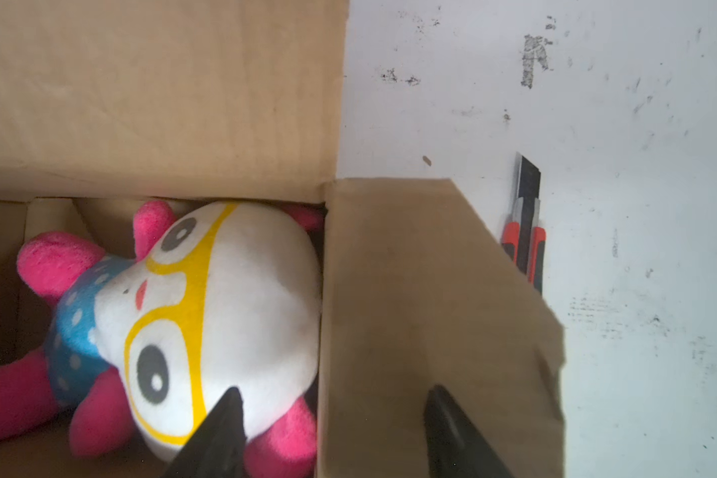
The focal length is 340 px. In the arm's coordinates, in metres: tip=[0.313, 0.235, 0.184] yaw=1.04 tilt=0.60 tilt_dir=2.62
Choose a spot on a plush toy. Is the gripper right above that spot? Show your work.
Plush toy: at (222, 305)
Where the gripper would land: (333, 392)
Error right in the picture ≈ -0.044 m
Error up in the picture ≈ 0.020 m
Picture right, in the arm's axes = (cos(yaw), sin(yaw)) = (cos(1.04), sin(1.04)) = (0.506, 0.862)
Picture up, in the arm's axes = (-sin(yaw), cos(yaw)) = (-0.862, 0.506)
Move = error right × picture right + error up × picture up = -0.044 × (0.506, 0.862) + 0.020 × (-0.862, 0.506) = (-0.040, -0.028) m
Goal = tip + move = (0.313, 0.235) + (-0.040, -0.028) = (0.273, 0.207) m
Length of the move = √((-0.040)² + (-0.028)²) = 0.049 m
Lined up (within 0.02 m)? 0.049 ≥ 0.02, so no
